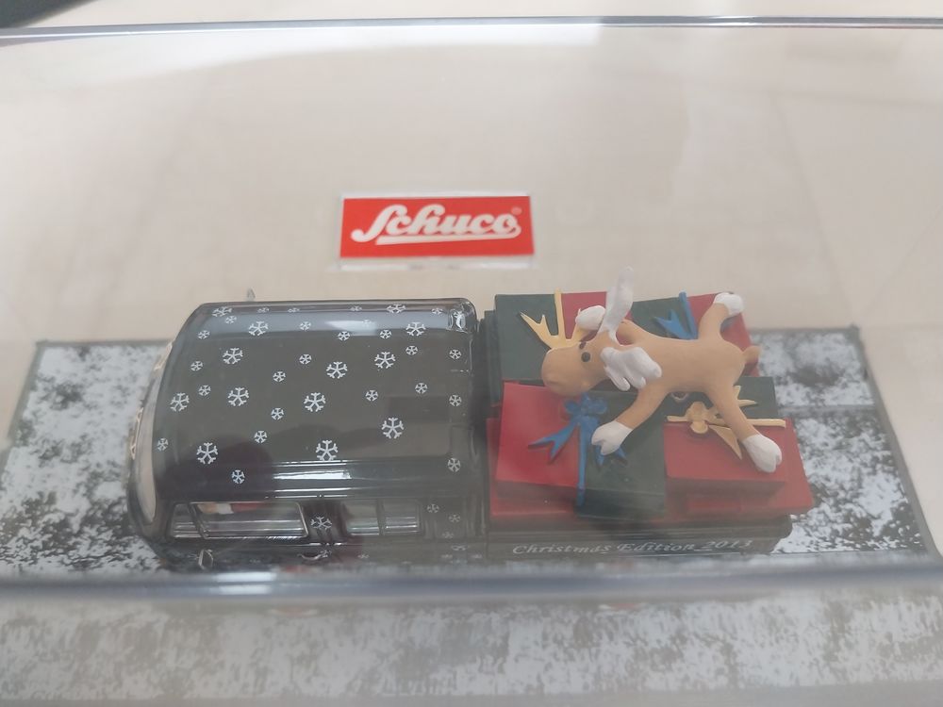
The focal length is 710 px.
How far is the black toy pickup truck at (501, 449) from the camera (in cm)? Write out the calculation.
Opposite edges: (129, 449), (796, 432)
True size ≈ 11.0 cm
Size in pixels = √((796 − 129)² + (449 − 432)²) = 667 px
Depth = focal length × true size ÷ size in pixels = 710 × 11.0 ÷ 667 = 11.7 cm
